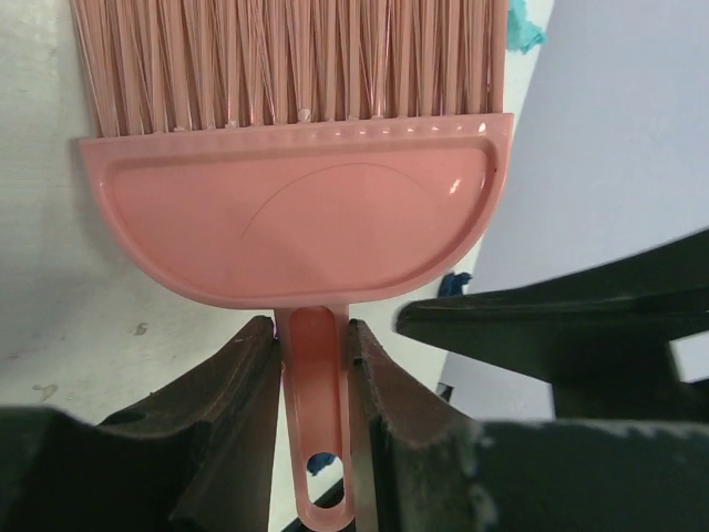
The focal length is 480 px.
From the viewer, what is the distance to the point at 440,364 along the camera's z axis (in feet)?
1.989

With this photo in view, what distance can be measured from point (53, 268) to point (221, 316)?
0.083 meters

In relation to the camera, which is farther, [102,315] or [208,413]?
[102,315]

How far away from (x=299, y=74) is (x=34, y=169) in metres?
0.077

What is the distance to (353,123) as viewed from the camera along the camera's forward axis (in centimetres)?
12.7

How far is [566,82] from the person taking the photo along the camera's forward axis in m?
0.578

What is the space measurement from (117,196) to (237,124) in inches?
1.55

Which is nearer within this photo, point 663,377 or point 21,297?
point 21,297

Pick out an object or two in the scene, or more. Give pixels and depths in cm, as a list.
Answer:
- pink hand brush (298, 222): 13.4 cm

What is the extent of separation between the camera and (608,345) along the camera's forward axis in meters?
0.167

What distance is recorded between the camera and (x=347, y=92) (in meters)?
0.126

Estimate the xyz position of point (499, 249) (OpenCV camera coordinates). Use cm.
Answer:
(18.6, -2.1, 63.1)

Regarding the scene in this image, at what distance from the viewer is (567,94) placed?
1.897ft

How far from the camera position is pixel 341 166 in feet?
0.428

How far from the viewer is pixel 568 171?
1.919 ft

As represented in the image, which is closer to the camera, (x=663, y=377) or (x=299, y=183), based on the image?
(x=299, y=183)

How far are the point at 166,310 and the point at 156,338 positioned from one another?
0.012 metres

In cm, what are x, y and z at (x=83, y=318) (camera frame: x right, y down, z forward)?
(-8.9, 1.7, 15.3)
